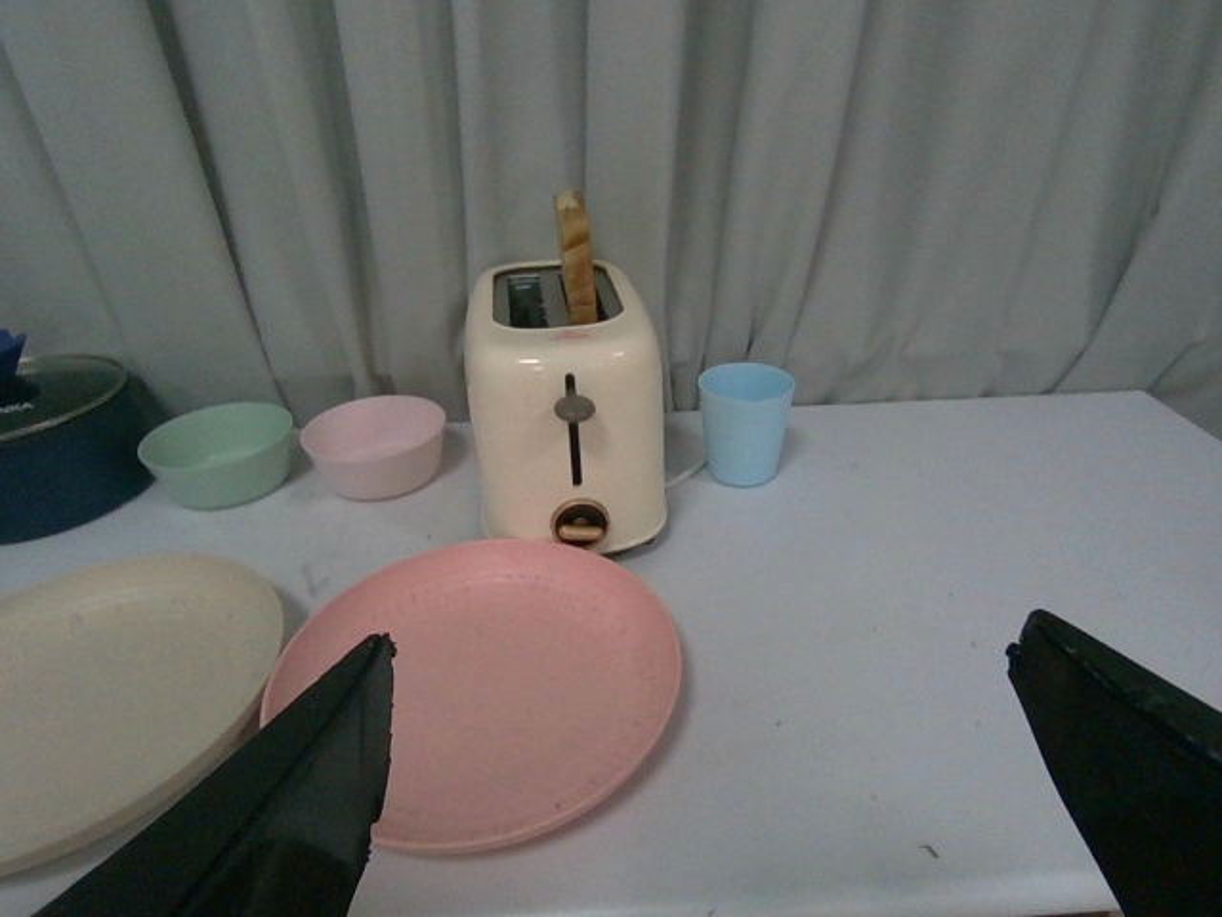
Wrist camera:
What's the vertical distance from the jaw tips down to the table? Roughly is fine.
The drop is 269 mm.
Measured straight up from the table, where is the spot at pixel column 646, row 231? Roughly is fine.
It's 191 mm up.
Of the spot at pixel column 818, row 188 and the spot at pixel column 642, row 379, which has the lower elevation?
The spot at pixel column 642, row 379 is lower.
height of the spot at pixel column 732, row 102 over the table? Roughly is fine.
It's 285 mm up.
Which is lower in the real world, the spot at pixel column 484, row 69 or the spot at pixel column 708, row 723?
It's the spot at pixel column 708, row 723.
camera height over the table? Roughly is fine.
It's 339 mm up.
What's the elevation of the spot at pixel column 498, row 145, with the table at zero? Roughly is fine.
Its height is 261 mm.
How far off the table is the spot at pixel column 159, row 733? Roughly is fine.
Its height is 0 mm.
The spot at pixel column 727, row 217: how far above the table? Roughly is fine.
It's 197 mm up.
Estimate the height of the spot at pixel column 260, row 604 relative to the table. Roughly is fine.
Its height is 19 mm.
